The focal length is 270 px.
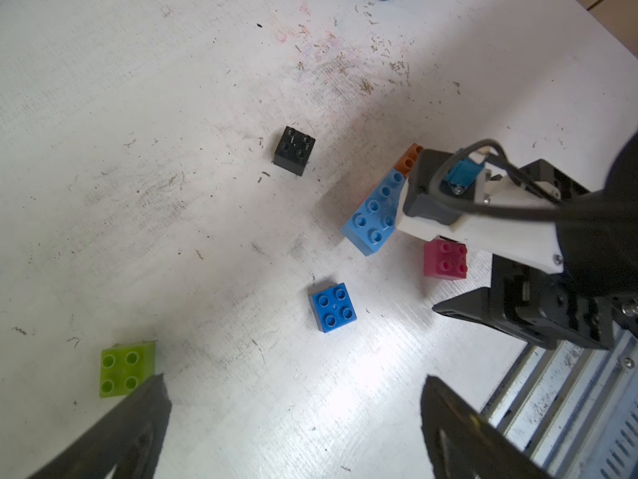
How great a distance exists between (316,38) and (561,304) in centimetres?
32.3

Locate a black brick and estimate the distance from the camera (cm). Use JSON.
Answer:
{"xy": [294, 150], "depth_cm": 25.2}

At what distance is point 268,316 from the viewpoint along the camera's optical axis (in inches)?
9.21

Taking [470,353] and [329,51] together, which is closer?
[470,353]

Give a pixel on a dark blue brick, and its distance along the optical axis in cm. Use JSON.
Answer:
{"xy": [332, 307], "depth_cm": 22.9}

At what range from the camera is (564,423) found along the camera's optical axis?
27.1cm

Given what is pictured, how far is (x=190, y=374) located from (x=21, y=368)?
0.13 m

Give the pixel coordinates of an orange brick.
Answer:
(409, 157)

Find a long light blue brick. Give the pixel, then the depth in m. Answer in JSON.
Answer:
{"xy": [375, 215], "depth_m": 0.213}

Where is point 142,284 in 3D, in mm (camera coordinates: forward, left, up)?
(215, 153, -36)

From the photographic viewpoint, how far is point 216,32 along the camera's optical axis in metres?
0.28

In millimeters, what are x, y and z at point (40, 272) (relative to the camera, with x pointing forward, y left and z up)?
(200, 232, -26)

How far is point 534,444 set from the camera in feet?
0.86

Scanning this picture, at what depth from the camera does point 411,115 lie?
313mm

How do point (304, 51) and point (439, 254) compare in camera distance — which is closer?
point (439, 254)

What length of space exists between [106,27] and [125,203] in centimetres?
18.5

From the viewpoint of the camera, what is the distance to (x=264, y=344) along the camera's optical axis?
22.8 centimetres

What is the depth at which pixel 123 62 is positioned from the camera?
252 millimetres

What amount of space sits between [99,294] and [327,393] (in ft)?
0.69

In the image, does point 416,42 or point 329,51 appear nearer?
point 329,51

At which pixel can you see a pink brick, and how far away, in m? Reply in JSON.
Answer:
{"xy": [445, 258], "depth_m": 0.262}

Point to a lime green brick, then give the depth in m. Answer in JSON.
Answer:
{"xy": [126, 371], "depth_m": 0.183}

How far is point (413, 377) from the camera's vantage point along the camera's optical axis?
25.2cm
